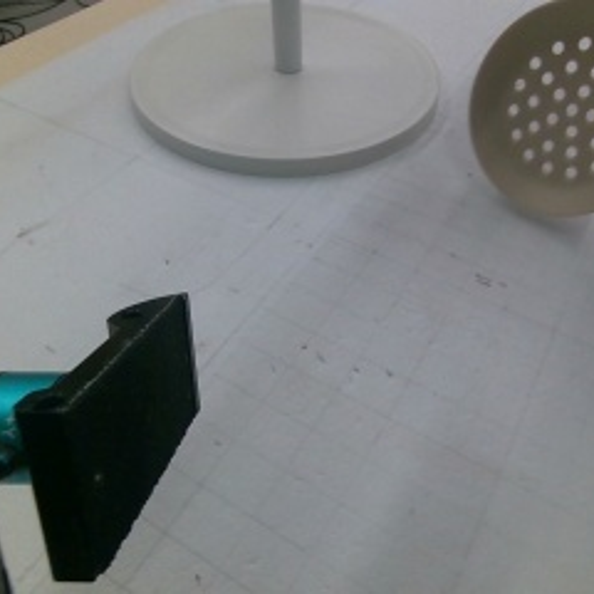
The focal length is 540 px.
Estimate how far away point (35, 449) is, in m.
0.064
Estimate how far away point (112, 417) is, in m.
0.073
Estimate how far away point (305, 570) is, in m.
0.183
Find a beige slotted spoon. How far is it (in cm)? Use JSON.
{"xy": [575, 90], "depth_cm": 26.8}
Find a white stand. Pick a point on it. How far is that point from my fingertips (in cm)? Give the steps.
Where the fingertips would meet: pixel (405, 332), depth ≈ 11.4 cm
White stand: pixel (261, 117), depth ≈ 33.1 cm
Forward = object depth − fingertip depth = 33.1 − 11.4 = 21.7 cm
Right of the fingertips ≈ -7.0 cm
Down from the fingertips ≈ -11.8 cm
Straight-line distance = √(forward² + right² + down²) = √(21.7² + (-7.0)² + (-11.8)²) = 25.7 cm
